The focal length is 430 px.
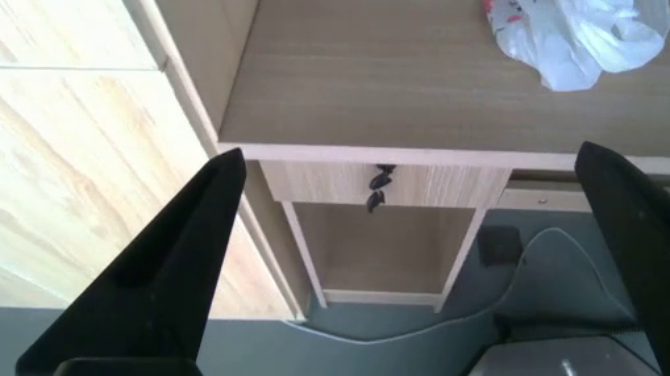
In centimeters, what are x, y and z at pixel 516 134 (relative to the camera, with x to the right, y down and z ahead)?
(18.7, -5.5, 42.9)

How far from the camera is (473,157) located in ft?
1.394

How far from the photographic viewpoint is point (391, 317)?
1.033 metres

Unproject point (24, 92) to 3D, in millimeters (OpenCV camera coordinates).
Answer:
(-256, -79, 371)

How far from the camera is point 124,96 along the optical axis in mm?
367

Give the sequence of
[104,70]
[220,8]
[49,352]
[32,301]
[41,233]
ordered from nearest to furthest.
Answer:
[49,352] < [104,70] < [220,8] < [41,233] < [32,301]

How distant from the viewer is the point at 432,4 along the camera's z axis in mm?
547

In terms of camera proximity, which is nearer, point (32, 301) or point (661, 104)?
point (661, 104)

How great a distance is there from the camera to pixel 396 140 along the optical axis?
1.418ft

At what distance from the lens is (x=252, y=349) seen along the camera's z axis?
1.022 m

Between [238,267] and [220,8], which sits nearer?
[220,8]

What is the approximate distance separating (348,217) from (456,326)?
1.198 feet

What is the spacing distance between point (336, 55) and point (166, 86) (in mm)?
214

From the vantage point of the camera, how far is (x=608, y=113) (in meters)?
0.440

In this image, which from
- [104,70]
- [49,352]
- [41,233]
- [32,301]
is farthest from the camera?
[32,301]

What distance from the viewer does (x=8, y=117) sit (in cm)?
40.2

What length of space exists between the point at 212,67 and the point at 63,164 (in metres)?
0.192

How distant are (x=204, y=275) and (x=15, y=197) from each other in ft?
1.819

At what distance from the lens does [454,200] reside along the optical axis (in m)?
0.533

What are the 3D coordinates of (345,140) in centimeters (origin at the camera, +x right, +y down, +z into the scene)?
(1.1, -4.9, 43.6)

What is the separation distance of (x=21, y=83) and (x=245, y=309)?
655 millimetres

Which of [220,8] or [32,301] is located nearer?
[220,8]
